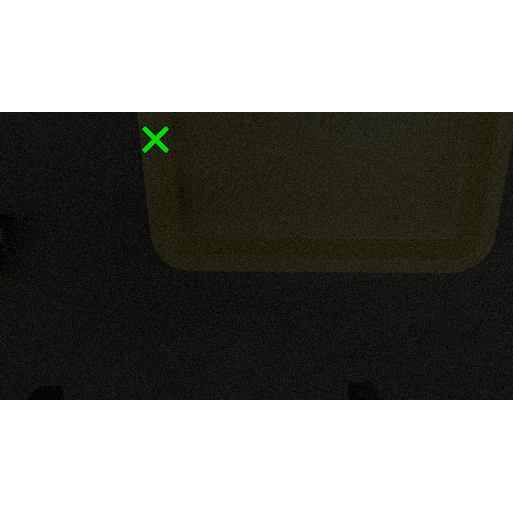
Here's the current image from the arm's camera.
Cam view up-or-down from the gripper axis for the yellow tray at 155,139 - Up.
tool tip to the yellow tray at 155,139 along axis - 29.8 cm.
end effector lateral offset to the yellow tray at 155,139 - Left 6.2 cm.
